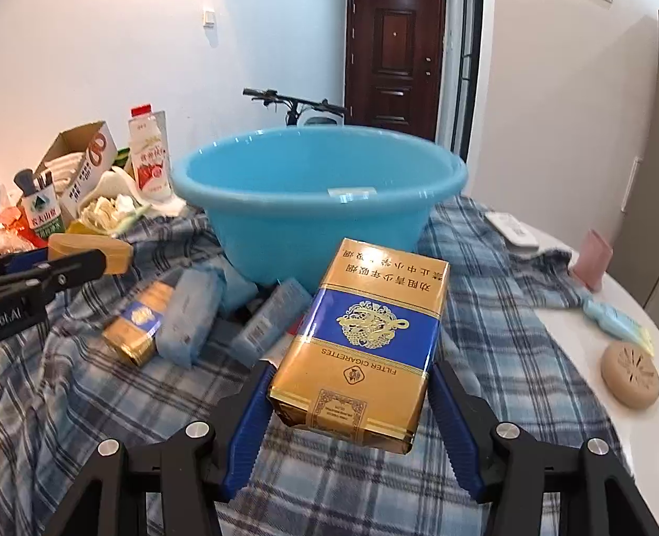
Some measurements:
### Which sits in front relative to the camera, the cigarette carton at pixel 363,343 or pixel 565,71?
the cigarette carton at pixel 363,343

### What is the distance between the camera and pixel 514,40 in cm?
100.6 centimeters

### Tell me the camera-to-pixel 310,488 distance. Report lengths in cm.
16.3 centimeters

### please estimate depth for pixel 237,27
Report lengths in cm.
129.7 centimeters

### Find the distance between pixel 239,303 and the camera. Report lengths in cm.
28.8 centimeters

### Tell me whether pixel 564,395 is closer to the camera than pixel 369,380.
no

